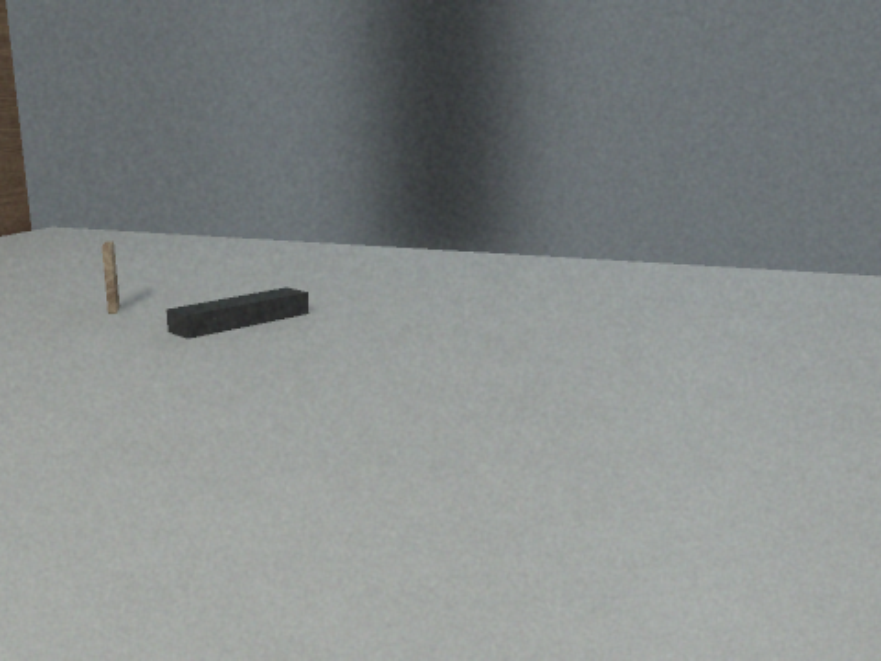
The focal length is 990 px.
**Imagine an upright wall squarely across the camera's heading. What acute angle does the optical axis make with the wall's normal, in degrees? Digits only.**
14

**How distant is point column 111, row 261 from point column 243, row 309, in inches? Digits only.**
5.5

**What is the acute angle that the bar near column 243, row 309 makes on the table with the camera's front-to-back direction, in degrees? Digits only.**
46

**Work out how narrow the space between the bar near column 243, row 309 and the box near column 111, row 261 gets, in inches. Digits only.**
3.7

